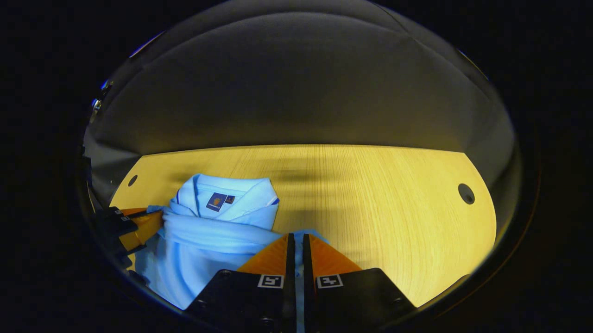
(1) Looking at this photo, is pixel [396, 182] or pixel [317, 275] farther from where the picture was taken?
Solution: pixel [396, 182]
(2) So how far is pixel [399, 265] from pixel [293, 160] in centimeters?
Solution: around 24.4 cm
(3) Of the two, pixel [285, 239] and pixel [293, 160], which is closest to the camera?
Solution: pixel [285, 239]
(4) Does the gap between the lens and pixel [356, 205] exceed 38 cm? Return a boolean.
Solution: false
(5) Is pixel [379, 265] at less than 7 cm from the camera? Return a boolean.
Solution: false
